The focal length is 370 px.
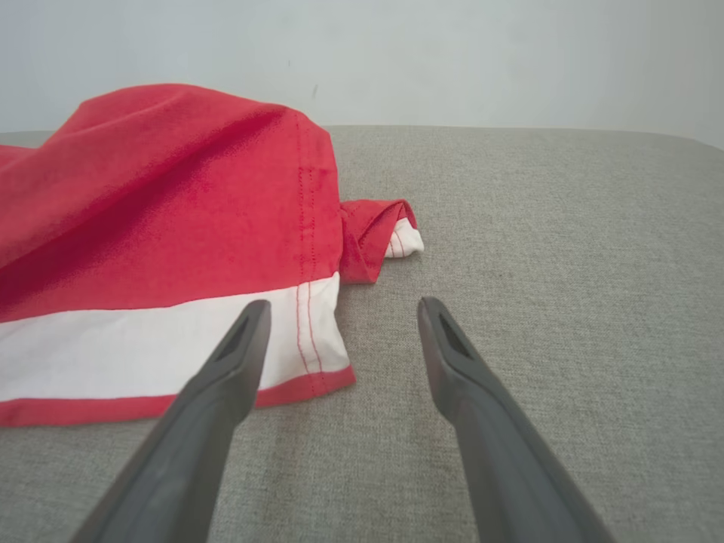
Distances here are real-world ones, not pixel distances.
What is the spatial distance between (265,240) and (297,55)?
0.464 meters

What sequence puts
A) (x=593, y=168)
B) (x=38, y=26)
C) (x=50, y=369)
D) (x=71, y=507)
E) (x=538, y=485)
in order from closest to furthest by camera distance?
(x=538, y=485) < (x=71, y=507) < (x=50, y=369) < (x=593, y=168) < (x=38, y=26)

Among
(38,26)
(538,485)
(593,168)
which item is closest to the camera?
(538,485)

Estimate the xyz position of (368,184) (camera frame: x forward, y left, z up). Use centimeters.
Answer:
(27.2, -0.5, 6.2)

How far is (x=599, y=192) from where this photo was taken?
269mm

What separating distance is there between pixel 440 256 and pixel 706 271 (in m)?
0.146

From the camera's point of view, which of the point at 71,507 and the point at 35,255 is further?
the point at 35,255

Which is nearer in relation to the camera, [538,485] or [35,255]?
[538,485]

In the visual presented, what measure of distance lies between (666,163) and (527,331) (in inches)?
10.59

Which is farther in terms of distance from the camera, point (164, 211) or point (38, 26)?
point (38, 26)

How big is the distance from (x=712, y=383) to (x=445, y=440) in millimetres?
118

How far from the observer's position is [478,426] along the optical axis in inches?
2.79

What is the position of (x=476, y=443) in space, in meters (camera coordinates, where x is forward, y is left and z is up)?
(0.070, -0.022, -0.034)

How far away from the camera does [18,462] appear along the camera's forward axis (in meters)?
0.132

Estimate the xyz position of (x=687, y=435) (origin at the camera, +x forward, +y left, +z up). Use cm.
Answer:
(13.3, -12.4, -6.2)

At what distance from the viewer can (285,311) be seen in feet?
0.489

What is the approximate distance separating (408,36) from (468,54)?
3.24 inches

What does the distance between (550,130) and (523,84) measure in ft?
0.554

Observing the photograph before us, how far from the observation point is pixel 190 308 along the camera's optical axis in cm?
16.2

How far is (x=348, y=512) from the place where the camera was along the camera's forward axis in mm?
118

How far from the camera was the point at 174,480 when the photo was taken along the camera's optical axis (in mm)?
59

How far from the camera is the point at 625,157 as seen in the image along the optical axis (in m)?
0.329

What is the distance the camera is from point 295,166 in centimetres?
18.2
